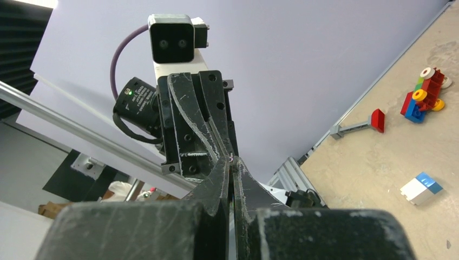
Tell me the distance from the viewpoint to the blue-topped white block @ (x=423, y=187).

46.7 cm

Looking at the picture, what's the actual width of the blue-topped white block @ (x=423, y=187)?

6.1 cm

